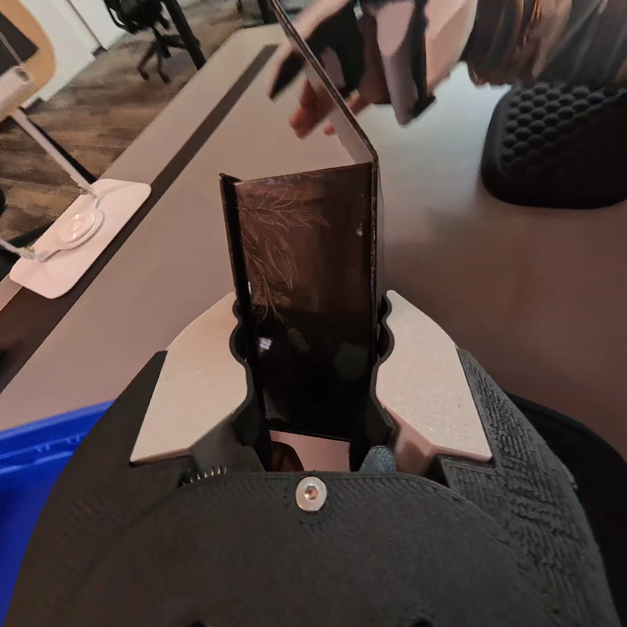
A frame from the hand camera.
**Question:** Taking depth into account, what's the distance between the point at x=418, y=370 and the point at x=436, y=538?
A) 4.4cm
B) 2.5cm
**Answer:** A)

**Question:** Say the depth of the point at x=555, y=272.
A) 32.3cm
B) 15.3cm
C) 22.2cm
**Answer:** C)

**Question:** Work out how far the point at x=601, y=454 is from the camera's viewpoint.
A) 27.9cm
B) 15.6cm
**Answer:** B)

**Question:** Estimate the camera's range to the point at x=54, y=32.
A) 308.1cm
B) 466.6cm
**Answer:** A)

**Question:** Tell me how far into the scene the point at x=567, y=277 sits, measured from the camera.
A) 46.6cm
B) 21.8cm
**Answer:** B)

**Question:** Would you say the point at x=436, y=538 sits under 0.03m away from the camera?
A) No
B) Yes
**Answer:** A)

